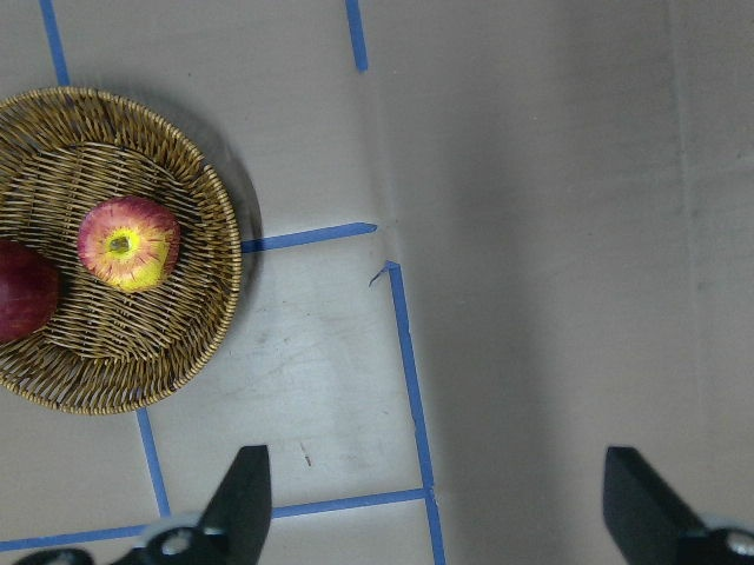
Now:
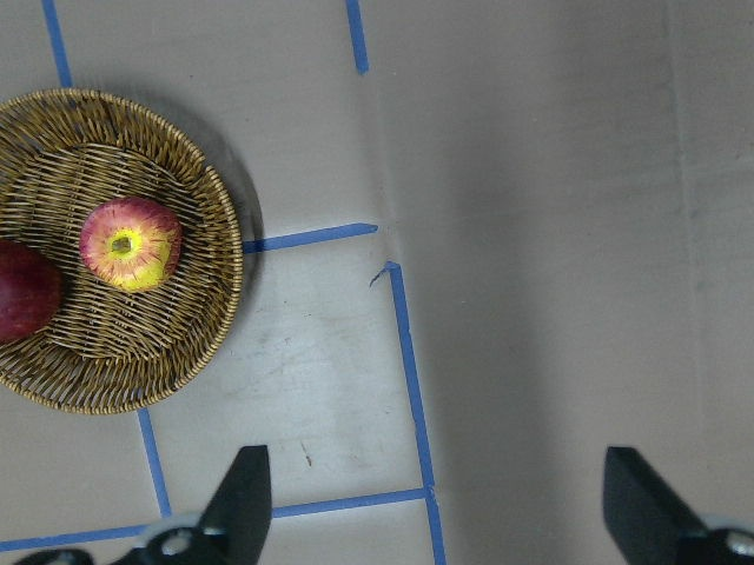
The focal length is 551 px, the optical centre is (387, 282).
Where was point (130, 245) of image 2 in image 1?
[128, 245]
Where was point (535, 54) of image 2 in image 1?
[535, 53]
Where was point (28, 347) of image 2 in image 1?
[27, 347]
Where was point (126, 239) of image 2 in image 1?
[124, 239]
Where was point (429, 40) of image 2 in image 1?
[429, 38]
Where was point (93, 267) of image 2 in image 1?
[91, 267]
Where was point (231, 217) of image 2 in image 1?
[230, 216]
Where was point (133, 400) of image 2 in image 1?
[132, 400]
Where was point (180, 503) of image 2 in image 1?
[179, 503]
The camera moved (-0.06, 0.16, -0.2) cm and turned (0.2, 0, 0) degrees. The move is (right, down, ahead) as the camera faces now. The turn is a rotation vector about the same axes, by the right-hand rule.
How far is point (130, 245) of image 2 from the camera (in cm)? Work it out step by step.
In image 1: (128, 245)
Lens distortion: small
Without the rotation = (128, 245) rotated by (-0.2, 0, 0) degrees = (128, 247)
Parallax in x = 128 − 130 = -2 px, too small to triangulate
Estimated depth ≈ 39.2 cm
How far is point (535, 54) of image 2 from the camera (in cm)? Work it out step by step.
In image 1: (535, 53)
Lens distortion: small
Without the rotation = (535, 53) rotated by (-0.2, 0, 0) degrees = (535, 55)
Parallax in y = 55 − 54 = 1 px, too small to triangulate
Estimated depth ≈ 42.2 cm
